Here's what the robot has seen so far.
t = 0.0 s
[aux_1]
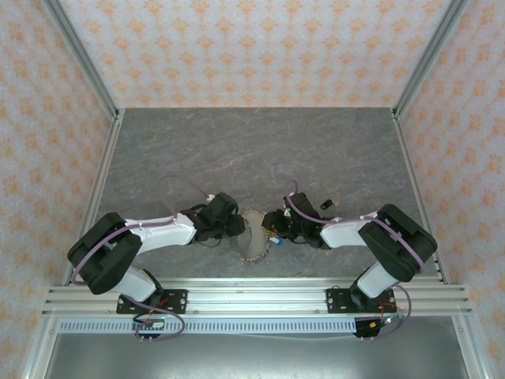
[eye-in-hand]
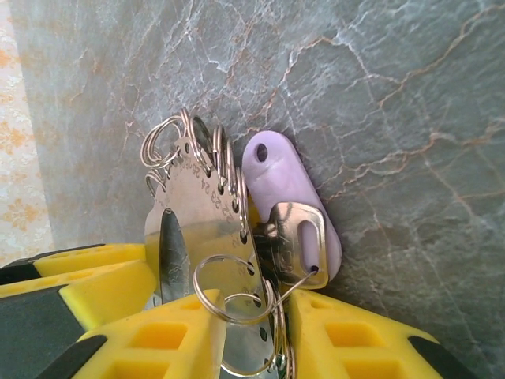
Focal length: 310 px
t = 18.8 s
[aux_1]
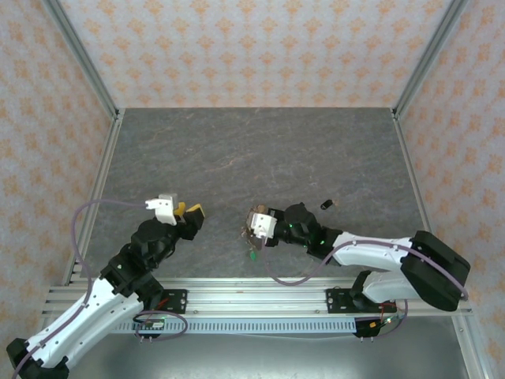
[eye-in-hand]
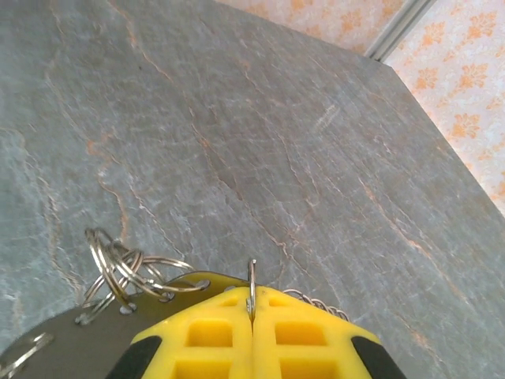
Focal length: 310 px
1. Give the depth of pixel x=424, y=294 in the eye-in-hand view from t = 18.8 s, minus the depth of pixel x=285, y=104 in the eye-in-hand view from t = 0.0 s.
8.8 inches
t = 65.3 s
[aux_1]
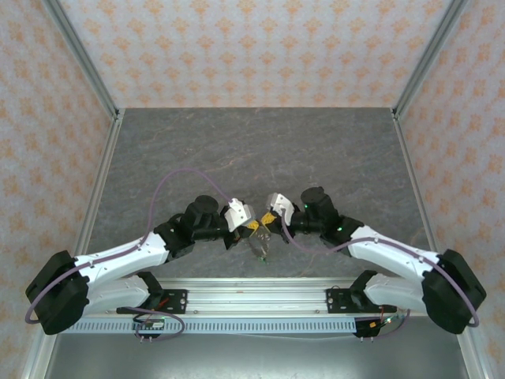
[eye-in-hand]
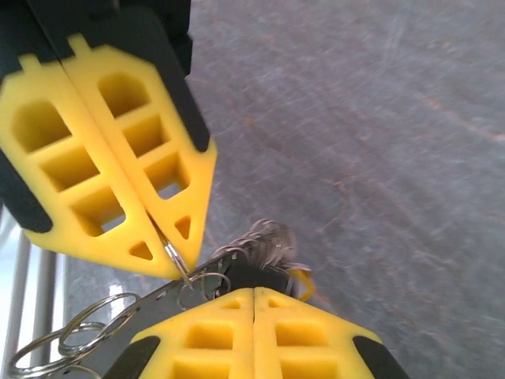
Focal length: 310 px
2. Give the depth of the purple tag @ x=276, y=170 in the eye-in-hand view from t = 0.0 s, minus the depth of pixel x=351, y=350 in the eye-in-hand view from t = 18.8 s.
1.3 inches
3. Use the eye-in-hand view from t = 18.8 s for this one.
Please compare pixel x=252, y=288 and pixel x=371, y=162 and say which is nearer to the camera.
pixel x=252, y=288
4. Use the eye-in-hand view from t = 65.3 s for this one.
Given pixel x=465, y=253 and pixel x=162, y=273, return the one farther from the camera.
pixel x=465, y=253
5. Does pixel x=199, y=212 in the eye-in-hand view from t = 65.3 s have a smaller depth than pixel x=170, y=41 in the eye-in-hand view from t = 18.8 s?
yes
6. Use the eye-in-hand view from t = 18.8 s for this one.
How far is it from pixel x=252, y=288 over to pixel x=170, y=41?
around 14.9 inches
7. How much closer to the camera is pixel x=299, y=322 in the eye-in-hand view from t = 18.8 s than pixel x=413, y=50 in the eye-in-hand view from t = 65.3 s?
13.3 inches
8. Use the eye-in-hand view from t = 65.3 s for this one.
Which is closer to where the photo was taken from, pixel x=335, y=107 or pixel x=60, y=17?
pixel x=60, y=17
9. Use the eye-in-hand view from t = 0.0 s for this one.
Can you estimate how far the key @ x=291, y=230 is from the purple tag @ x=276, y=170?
around 0.7 inches
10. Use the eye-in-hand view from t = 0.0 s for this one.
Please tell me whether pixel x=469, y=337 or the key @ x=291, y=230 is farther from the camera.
the key @ x=291, y=230
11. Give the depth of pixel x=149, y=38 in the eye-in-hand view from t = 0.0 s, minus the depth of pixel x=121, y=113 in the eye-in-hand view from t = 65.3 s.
2.5 inches
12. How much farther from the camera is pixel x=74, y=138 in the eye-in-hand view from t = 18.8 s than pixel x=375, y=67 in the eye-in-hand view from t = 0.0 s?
6.9 inches
